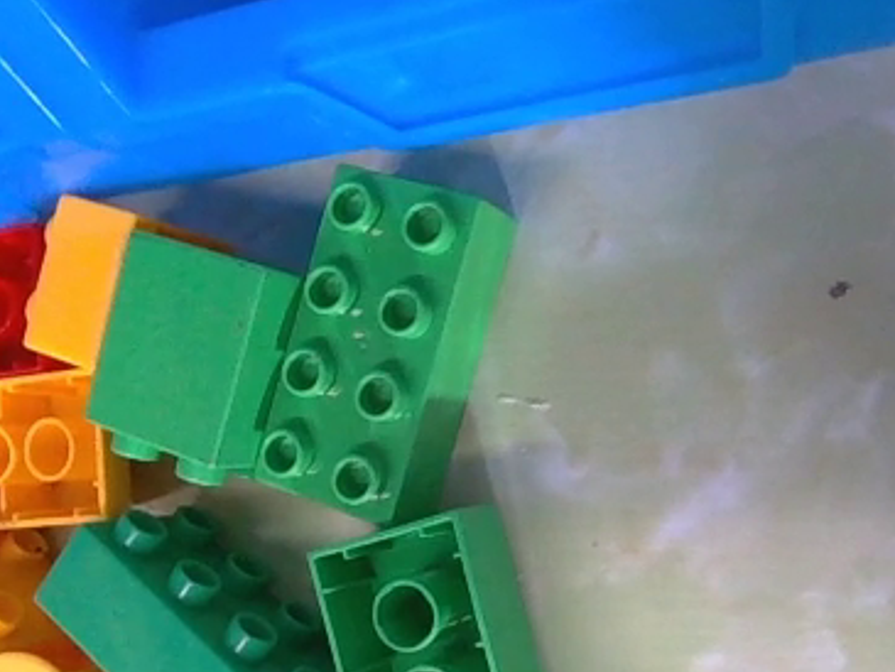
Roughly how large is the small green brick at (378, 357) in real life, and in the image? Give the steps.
Physical span ≈ 6.1 cm
Edges: (336, 507), (428, 186)
Span in pixels = √((428 − 336)² + (507 − 186)²) = 334 px
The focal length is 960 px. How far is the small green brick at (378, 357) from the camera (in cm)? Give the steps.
Distance from the camera = focal length × physical span ÷ span in pixels = 960 × 6.1 ÷ 334 = 17.5 cm
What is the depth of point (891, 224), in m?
0.171
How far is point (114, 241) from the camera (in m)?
0.183
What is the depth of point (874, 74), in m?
0.172
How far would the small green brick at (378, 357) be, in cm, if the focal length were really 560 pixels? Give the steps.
Distance from the camera = focal length × physical span ÷ span in pixels = 560 × 6.1 ÷ 334 = 10.2 cm
